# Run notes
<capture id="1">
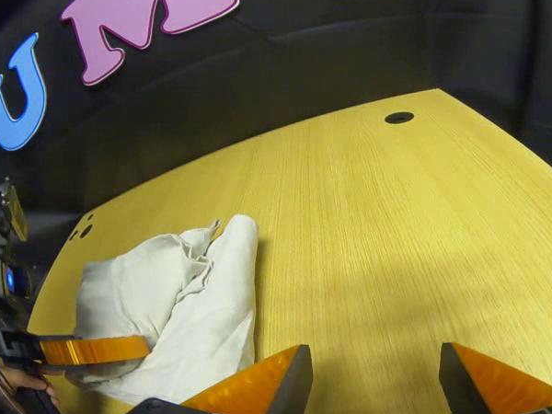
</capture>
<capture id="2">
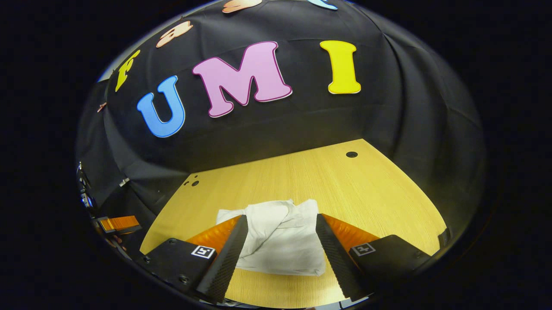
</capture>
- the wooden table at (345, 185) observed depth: 423 millimeters
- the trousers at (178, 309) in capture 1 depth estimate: 299 millimeters
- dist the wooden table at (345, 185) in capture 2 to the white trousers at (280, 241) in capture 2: 293 millimeters
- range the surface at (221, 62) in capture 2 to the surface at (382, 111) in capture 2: 814 millimeters
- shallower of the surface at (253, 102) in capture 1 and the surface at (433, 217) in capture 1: the surface at (433, 217) in capture 1
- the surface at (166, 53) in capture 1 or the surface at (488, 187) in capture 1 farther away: the surface at (166, 53) in capture 1
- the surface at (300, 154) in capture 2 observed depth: 698 millimeters
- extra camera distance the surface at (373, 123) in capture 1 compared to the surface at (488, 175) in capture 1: 229 millimeters
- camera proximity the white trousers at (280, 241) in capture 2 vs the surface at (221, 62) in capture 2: the white trousers at (280, 241) in capture 2
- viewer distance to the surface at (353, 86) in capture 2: 470 millimeters
